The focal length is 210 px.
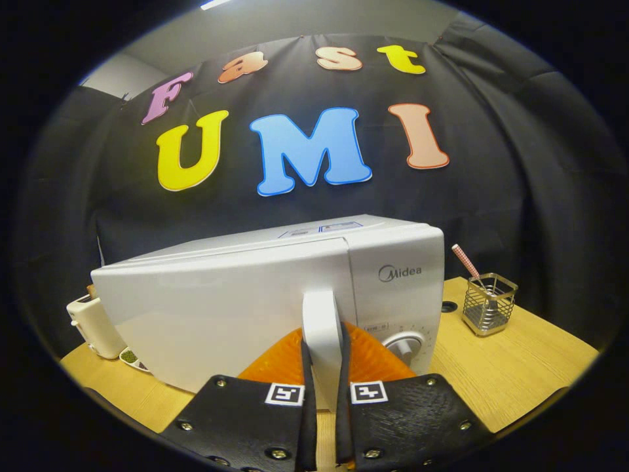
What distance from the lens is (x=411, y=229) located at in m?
0.14

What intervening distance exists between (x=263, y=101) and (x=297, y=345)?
2.530 ft

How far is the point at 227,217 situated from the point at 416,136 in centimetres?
64.1

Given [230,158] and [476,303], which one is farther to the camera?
[230,158]

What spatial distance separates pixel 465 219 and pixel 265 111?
736mm

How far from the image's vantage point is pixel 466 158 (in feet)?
1.69

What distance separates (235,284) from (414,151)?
62.8 centimetres

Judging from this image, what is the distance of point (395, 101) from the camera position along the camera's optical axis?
21.40 inches

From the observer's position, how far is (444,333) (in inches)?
11.82

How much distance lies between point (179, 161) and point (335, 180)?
1.795 ft

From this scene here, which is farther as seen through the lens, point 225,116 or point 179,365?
point 225,116

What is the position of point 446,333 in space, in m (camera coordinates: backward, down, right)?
(-0.298, 0.202, 0.238)

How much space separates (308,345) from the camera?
0.350ft

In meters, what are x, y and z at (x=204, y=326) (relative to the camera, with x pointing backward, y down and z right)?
(-0.145, 0.083, -0.092)

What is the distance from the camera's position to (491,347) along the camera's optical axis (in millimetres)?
212

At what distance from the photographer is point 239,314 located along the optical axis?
143 mm

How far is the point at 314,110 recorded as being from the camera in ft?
1.85

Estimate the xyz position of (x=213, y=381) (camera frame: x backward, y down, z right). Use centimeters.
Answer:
(-6.6, 7.3, -4.7)

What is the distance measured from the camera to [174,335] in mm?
149

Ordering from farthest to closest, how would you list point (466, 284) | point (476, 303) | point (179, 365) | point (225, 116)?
point (225, 116) > point (466, 284) > point (476, 303) > point (179, 365)

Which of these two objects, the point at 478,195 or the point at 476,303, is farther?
the point at 478,195

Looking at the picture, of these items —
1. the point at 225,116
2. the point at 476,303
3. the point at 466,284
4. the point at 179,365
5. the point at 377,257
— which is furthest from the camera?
the point at 225,116

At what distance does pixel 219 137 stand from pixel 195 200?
248 mm
